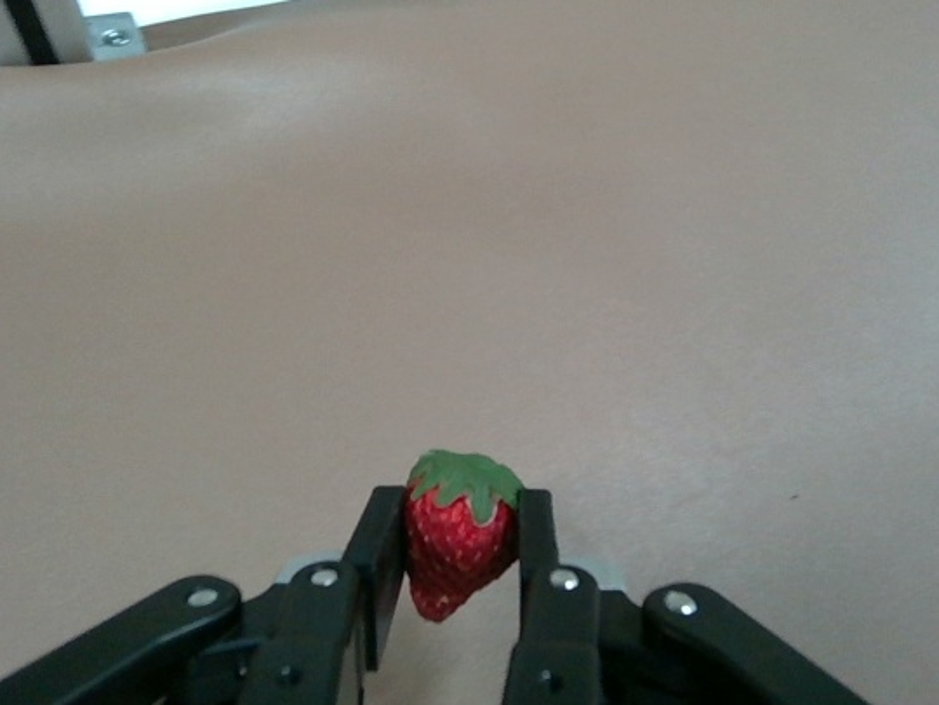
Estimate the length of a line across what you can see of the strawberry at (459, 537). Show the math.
Physical size ≈ 3.4 cm
Endpoints: (454, 610), (466, 455)
Size in pixels = sqrt((466 - 454)^2 + (610 - 455)^2) = 155 px
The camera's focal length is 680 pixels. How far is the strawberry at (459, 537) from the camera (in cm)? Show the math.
Distance = focal length * physical size / size in pixels = 680 * 3.4 / 155 = 14.9 cm
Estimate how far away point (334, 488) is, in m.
0.224
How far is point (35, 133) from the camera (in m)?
0.281
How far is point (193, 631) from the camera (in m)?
0.102
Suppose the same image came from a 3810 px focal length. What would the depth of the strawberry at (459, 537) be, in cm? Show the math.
Distance = focal length * physical size / size in pixels = 3810 * 3.4 / 155 = 83.6 cm
